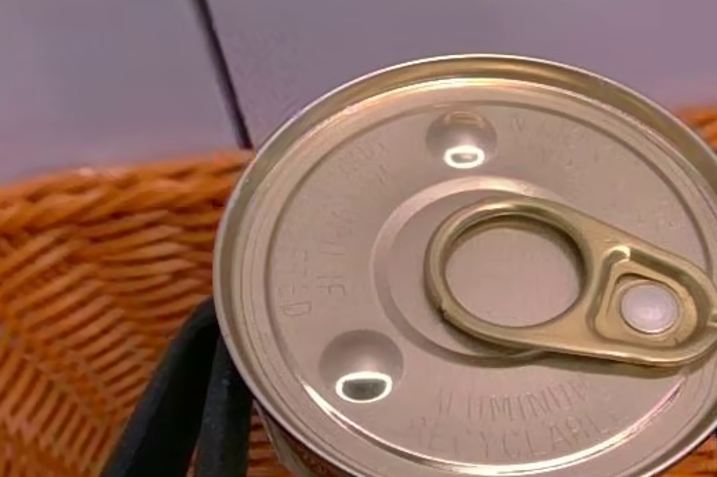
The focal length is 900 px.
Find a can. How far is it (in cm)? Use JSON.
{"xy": [490, 258], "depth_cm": 10.8}
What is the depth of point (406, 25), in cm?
19.9
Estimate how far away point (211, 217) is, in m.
0.226
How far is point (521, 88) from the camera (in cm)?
12.0
